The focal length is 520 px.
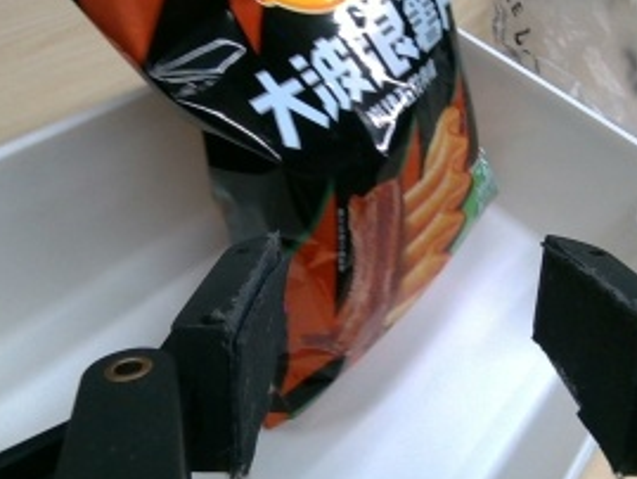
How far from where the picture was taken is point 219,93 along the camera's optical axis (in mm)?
136

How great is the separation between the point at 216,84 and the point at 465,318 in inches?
6.69

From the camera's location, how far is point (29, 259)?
0.203 metres

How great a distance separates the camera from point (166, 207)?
9.42 inches

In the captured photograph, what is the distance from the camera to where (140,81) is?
1.071ft

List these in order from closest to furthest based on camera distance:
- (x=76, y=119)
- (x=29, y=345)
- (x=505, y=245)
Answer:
(x=76, y=119)
(x=29, y=345)
(x=505, y=245)

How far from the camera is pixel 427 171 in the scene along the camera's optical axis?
0.599ft

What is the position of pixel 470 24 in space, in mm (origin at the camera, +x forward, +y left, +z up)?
(415, -126, 177)

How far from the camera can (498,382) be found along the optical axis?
231mm

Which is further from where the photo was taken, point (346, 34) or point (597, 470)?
point (597, 470)

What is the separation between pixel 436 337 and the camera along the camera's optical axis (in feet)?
0.793

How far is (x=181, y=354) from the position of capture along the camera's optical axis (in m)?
0.073

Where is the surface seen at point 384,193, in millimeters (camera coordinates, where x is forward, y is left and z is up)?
(167, -22, 15)

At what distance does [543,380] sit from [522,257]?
7.0cm

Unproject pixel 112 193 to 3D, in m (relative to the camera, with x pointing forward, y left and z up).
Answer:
(0.213, 0.081, 0.018)

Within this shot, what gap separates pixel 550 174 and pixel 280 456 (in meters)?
0.187

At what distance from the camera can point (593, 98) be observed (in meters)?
0.314

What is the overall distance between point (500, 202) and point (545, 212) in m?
0.027

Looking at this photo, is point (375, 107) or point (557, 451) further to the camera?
point (557, 451)

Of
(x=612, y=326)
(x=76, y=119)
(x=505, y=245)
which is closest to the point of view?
(x=612, y=326)

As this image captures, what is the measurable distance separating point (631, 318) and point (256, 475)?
0.167 metres

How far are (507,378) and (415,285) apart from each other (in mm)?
74

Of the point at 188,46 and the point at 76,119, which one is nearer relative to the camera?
the point at 188,46
